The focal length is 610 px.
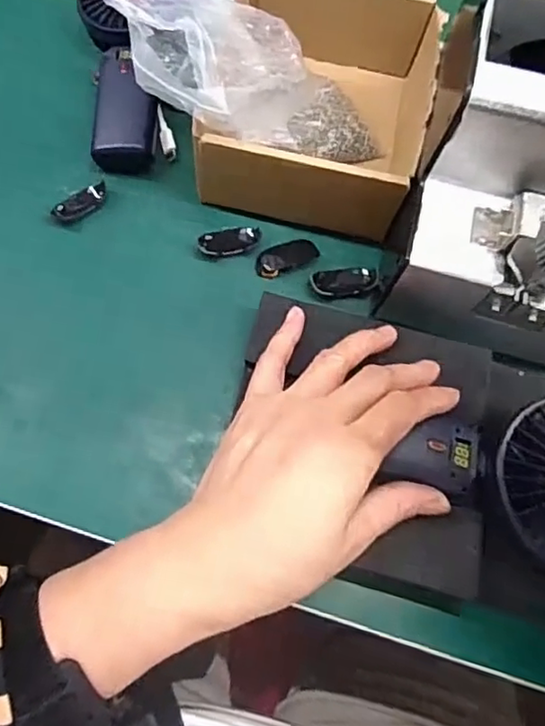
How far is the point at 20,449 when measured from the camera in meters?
0.353

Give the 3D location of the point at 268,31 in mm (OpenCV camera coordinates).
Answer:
(-2, -212, 368)

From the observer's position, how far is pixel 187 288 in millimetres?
396

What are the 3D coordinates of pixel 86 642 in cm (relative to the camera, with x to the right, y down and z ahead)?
(-7.9, 11.6, 26.8)

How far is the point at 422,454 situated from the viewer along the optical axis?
326 millimetres

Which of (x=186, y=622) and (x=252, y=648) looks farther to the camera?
(x=252, y=648)

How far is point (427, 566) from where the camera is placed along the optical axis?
0.335m

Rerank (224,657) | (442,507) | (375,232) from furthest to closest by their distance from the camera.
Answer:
(224,657), (375,232), (442,507)

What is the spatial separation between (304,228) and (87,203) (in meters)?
0.152

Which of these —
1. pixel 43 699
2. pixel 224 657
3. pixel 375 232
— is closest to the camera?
pixel 43 699

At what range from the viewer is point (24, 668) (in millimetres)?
261

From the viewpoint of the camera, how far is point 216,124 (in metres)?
0.371

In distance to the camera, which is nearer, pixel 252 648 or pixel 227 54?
pixel 227 54

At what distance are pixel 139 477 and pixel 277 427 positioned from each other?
10.4cm

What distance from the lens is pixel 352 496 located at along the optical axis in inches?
11.44

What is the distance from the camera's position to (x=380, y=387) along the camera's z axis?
31.8 centimetres

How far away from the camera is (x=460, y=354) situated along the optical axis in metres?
0.367

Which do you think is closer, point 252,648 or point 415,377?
point 415,377

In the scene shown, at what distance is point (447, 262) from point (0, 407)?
271 millimetres

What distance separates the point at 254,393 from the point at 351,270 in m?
0.133

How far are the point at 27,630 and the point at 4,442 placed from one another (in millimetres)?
120

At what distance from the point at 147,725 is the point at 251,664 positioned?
0.276 m

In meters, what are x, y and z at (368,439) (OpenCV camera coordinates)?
(0.043, 0.034, 0.297)
